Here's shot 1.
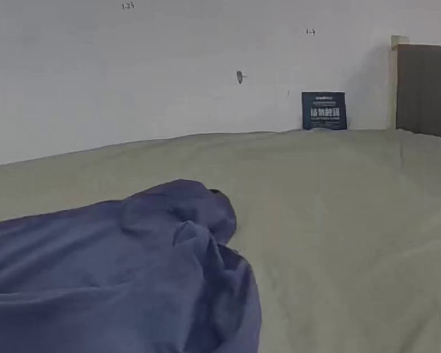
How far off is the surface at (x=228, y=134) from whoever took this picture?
Approx. 1.042 m.
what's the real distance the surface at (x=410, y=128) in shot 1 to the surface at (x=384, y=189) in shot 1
Approx. 0.633 m.
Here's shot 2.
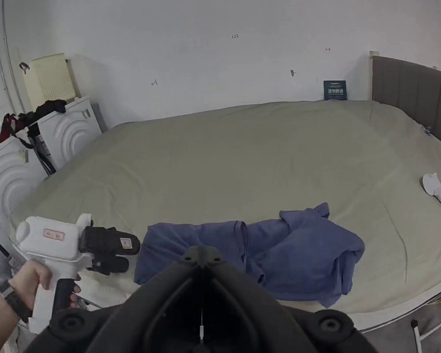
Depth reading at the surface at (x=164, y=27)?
Approx. 0.985 m.
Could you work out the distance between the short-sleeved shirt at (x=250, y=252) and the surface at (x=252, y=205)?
Approx. 0.147 m.
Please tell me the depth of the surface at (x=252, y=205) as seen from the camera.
Approx. 0.445 m.
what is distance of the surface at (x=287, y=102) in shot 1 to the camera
Approx. 1.171 m.
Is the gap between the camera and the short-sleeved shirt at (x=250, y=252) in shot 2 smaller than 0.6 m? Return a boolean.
True
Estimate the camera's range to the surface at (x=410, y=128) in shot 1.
Approx. 1.051 m.
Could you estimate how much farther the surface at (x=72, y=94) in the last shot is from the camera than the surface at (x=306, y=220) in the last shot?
Approx. 0.906 m.
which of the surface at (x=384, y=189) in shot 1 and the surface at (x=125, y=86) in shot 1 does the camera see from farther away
The surface at (x=125, y=86) in shot 1.
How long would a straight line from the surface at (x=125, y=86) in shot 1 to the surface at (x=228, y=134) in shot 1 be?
Approx. 0.391 m.
